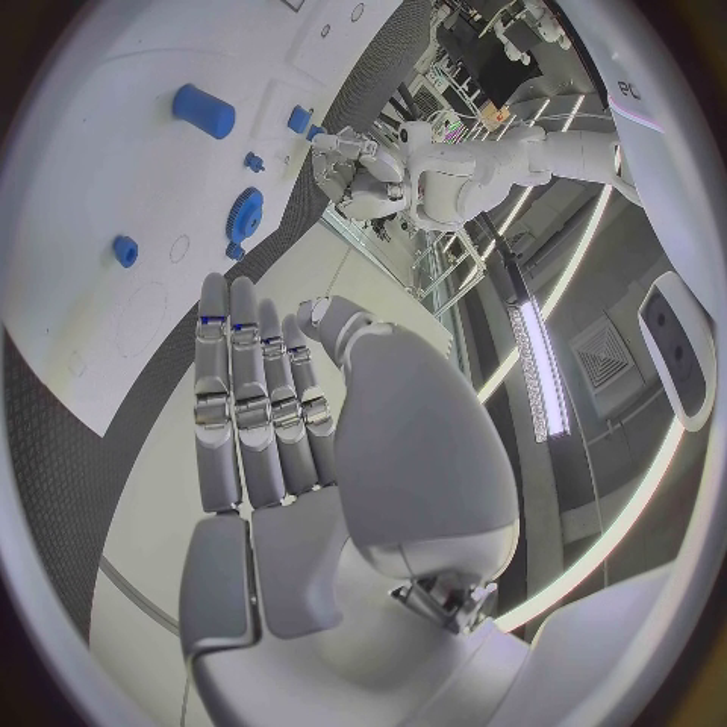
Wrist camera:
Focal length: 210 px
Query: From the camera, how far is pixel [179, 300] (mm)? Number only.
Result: 184
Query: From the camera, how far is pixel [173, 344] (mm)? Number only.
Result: 219
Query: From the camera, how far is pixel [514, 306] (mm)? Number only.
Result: 568
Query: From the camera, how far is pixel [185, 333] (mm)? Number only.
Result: 243
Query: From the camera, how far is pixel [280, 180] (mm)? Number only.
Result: 264
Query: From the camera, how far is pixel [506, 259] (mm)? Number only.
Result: 588
